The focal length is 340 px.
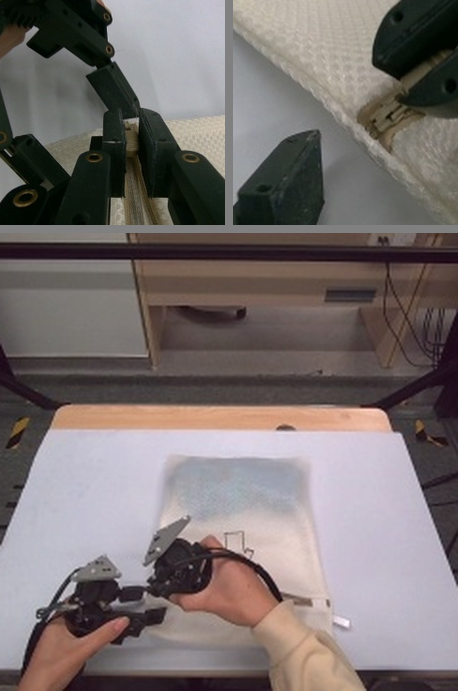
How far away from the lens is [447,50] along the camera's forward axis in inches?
3.42

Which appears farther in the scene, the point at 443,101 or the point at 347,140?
the point at 347,140

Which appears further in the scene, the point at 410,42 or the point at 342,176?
the point at 342,176

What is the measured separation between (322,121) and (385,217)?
4.5 cm

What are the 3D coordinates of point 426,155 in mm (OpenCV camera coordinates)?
(27, 15, 111)

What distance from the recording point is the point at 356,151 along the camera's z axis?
0.132m

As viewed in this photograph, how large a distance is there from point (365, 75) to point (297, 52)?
0.024 meters

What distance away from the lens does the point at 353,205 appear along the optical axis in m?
0.120

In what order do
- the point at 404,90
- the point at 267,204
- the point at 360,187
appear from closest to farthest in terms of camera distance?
the point at 267,204 → the point at 404,90 → the point at 360,187

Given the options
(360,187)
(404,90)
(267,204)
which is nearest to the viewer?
(267,204)

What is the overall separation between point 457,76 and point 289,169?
0.040m

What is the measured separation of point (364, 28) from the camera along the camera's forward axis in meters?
0.140

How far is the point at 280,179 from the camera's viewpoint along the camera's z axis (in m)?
0.067

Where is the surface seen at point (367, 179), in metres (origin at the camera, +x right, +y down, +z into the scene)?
(0.008, 0.025, 0.127)

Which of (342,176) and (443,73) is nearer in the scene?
(443,73)

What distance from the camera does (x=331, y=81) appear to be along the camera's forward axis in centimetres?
11.2

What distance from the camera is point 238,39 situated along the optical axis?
0.477 feet

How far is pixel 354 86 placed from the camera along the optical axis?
0.362ft

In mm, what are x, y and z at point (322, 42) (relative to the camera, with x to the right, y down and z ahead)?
(-8, -24, 120)

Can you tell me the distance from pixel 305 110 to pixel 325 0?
0.052m

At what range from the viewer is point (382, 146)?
0.097 metres
